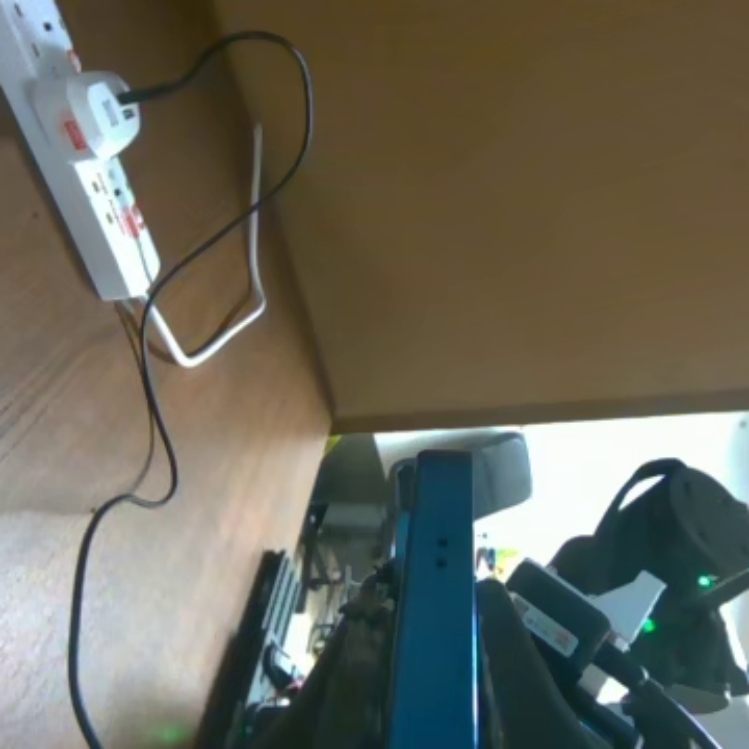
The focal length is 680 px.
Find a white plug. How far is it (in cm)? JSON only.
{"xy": [88, 123], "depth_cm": 41.5}
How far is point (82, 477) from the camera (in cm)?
45.2
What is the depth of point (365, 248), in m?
0.906
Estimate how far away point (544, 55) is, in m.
0.754
